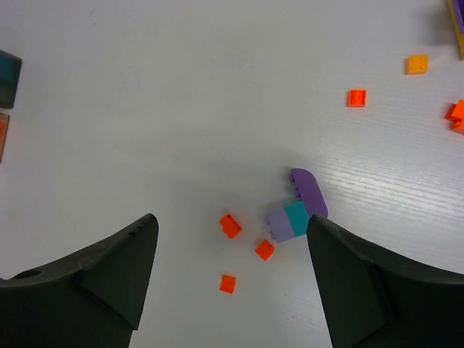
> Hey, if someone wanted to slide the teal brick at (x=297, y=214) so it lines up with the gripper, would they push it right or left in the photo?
left
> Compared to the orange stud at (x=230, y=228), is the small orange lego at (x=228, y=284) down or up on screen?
down
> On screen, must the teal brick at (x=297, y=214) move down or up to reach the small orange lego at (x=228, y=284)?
down
